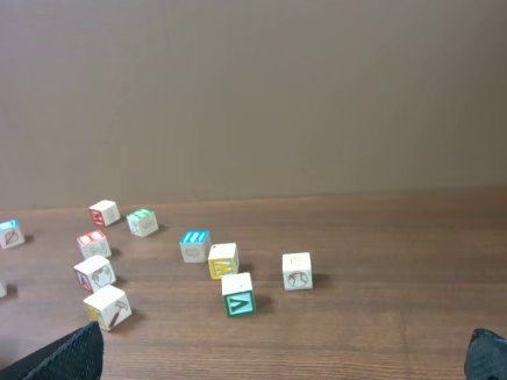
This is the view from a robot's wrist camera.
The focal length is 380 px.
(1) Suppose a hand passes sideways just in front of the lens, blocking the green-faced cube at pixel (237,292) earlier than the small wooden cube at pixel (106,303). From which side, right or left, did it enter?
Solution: right
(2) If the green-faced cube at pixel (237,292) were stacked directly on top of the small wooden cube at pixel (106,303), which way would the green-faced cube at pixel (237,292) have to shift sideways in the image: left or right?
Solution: left
